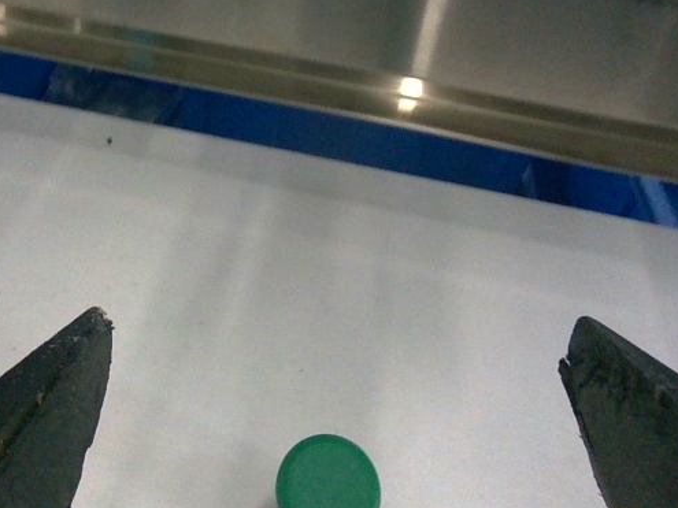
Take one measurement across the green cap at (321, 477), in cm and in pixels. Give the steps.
True span ≈ 3.6 cm
Edges: (277, 477), (378, 477)
Span in the image = 378 - 277 = 101 px
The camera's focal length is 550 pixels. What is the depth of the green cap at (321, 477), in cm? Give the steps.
Distance = focal length × true span / span in the image = 550 × 3.6 / 101 = 19.6 cm
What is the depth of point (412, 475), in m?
0.265
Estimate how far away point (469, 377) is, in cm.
29.9
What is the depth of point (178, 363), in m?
0.294
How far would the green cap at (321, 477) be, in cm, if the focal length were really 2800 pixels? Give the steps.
Distance = focal length × true span / span in the image = 2800 × 3.6 / 101 = 99.8 cm
